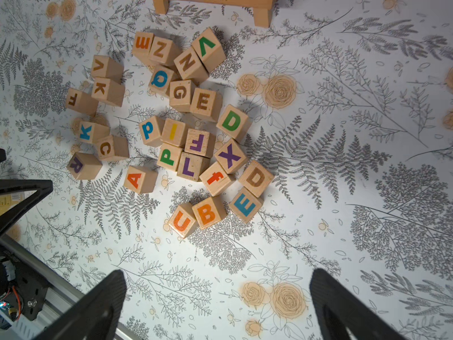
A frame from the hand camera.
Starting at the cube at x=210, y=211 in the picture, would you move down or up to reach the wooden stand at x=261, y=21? up
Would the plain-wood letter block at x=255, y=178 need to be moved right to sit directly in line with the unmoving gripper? No.
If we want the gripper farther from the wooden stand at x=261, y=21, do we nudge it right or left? left
